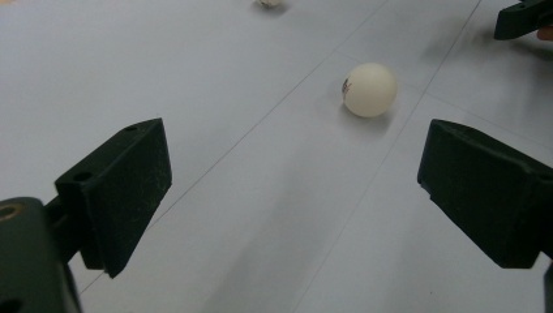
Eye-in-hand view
Jaw opening for the white ball at pixel (369, 88)? Tell me briefly.
Just about 3.9 cm.
